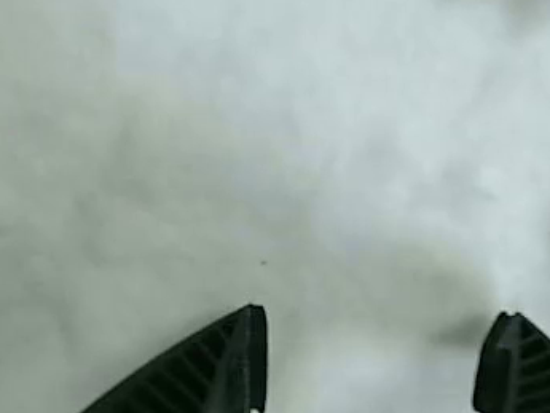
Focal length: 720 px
The distance between the lens and point 241,67 is 144 millimetres.
Going straight from point 525,389 to point 106,99 covers 96 millimetres.
The camera is separated from point 123,291 by 155 millimetres.
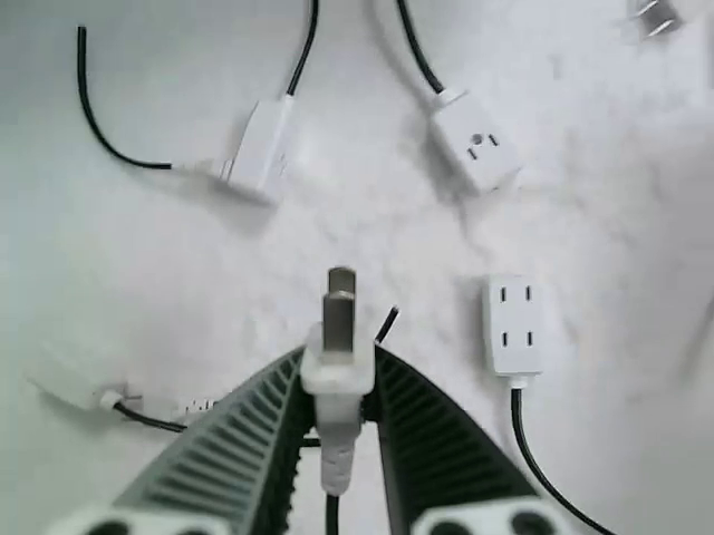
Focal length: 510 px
The distance between the lens and the white two-prong plug at pixel 336,386 is 109 millimetres.
Going straight from the grounded socket at pixel 478,142 to point 511,175 covers 24 millimetres.
The camera is separated from the grounded socket at pixel 478,142 by 251 millimetres.
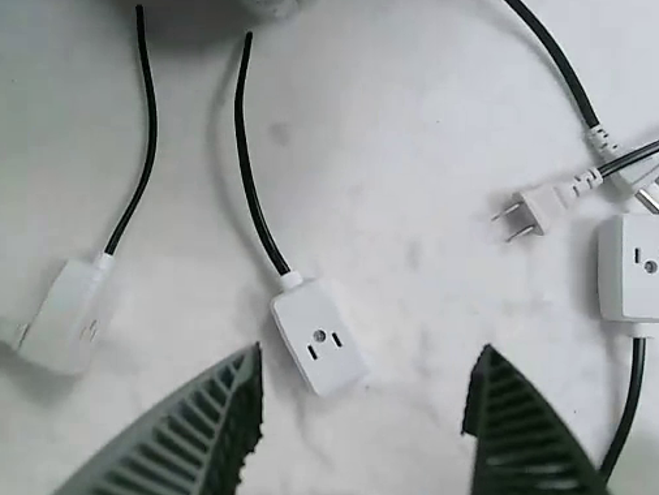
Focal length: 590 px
The distance between the lens and the white outlet socket at pixel 318,352 is 258 millimetres.
Going straight from the white connector at pixel 65,315 to the white outlet socket at pixel 318,352 covers 113 millimetres.
The camera is separated from the white connector at pixel 65,315 by 255 millimetres.
